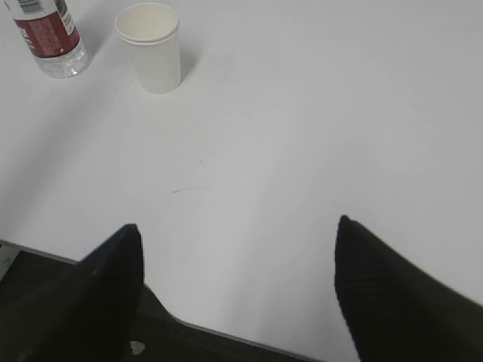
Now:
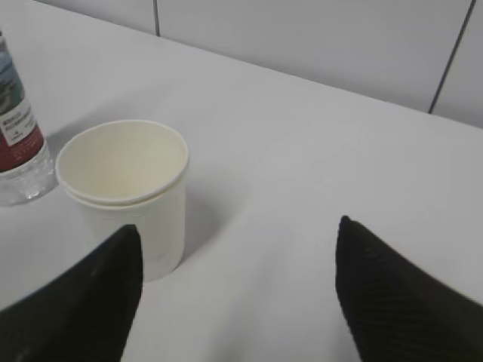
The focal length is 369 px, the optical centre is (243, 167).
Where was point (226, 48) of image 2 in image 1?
out of view
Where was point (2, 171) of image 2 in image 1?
[66, 52]
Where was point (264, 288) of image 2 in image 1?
[226, 84]
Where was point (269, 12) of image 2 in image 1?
out of view
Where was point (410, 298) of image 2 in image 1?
on the gripper
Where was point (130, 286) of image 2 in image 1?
on the gripper
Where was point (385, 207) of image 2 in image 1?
[280, 37]
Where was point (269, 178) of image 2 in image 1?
[213, 34]
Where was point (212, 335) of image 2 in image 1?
[207, 104]
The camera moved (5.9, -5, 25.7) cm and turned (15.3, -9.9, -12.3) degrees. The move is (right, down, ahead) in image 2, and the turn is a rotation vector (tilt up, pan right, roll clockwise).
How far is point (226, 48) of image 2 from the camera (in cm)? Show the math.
In image 1: out of view, so can't triangulate
Depth ≈ 53.7 cm
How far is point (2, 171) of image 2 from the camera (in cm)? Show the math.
In image 1: (66, 52)
Lens distortion: small
With the camera's turn undone = (66, 52) rotated by (-15.3, 9.9, 12.3) degrees = (161, 133)
Disparity in x = 161 - 2 = 159 px
Pixels from centre = 161 - 243 = -82 px
Depth = (focal length * move right - pixels from centre * move ahead) / disparity = (369 * 5.9 - (-82) * 25.7) / 159 = (2177.1 - (-2107.4)) / 159 = 4284.5 / 159 = 26.9 cm
